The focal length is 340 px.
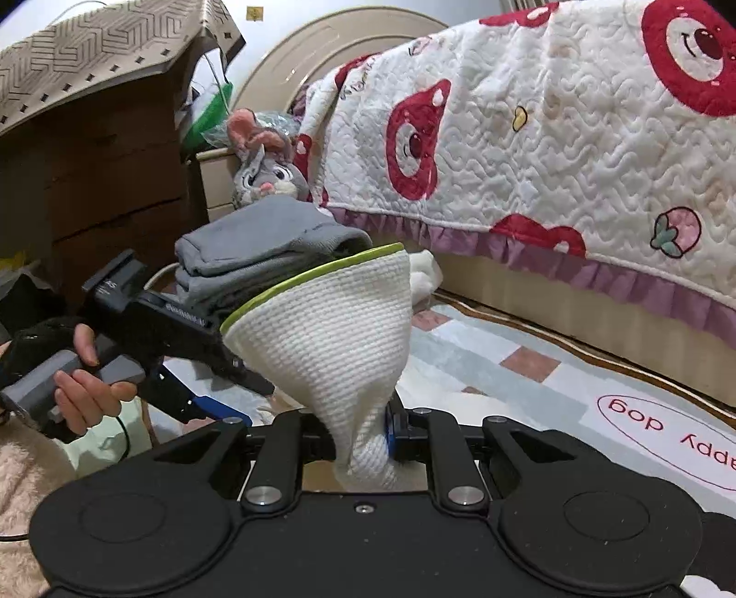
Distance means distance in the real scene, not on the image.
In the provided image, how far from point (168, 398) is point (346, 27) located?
1556 millimetres

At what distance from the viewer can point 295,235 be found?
481 millimetres

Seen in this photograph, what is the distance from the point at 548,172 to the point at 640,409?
1.113 ft

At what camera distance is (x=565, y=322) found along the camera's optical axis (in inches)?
18.50

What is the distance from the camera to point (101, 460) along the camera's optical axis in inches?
10.88

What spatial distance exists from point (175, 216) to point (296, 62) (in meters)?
0.900

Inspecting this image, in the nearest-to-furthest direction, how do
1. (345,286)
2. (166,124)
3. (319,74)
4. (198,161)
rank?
(345,286)
(166,124)
(198,161)
(319,74)

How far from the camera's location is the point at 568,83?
32.9 centimetres

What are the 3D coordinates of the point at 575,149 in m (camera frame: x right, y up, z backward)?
(0.291, 0.228, -0.362)

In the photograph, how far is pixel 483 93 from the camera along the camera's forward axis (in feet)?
1.462

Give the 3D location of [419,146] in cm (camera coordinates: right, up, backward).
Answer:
(10.8, 32.9, -60.2)

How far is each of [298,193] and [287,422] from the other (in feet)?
2.856

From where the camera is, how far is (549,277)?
0.461m

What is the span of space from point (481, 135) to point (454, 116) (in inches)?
2.32

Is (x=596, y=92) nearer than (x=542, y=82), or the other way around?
(x=596, y=92)

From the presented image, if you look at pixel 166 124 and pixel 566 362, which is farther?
pixel 166 124

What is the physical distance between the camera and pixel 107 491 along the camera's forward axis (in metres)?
0.046

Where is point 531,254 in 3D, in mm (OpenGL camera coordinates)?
(252, 91, -466)

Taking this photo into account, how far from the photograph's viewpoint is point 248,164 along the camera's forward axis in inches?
31.81

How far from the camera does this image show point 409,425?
9.4 centimetres

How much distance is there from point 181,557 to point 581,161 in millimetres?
521

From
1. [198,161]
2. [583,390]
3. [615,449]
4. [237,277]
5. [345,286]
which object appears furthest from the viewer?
[198,161]

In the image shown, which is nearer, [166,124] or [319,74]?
[166,124]
